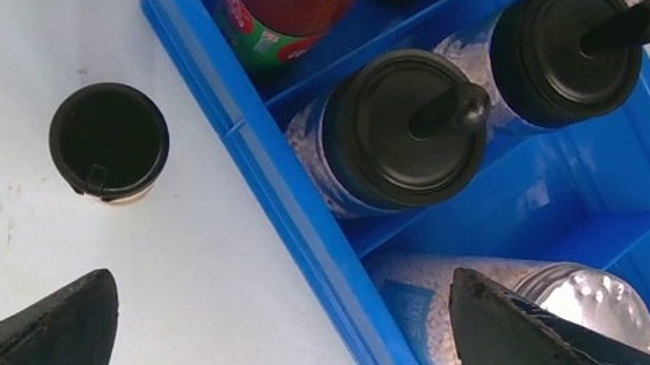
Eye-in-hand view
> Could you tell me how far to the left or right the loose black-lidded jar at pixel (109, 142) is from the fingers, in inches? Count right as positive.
-2.4
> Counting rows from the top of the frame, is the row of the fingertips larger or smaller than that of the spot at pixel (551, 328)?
smaller
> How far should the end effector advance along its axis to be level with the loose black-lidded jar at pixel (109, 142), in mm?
68
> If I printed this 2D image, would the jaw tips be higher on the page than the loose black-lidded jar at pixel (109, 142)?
no
